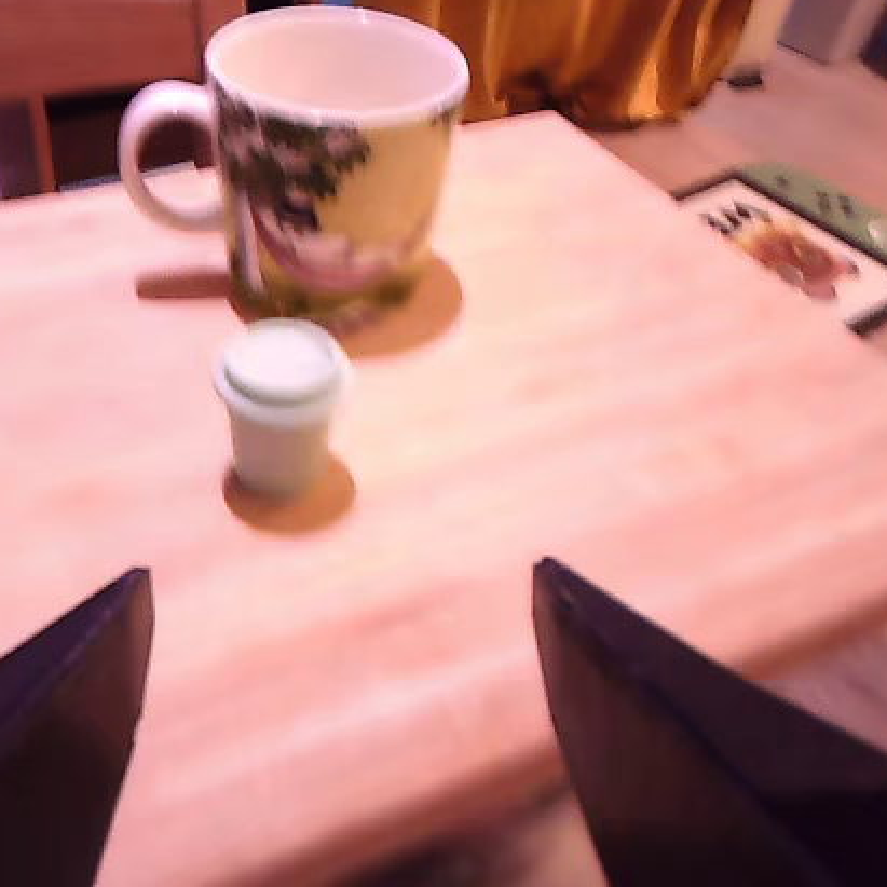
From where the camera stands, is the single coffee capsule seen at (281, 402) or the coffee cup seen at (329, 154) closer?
the single coffee capsule
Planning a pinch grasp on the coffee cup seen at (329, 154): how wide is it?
0.103 m
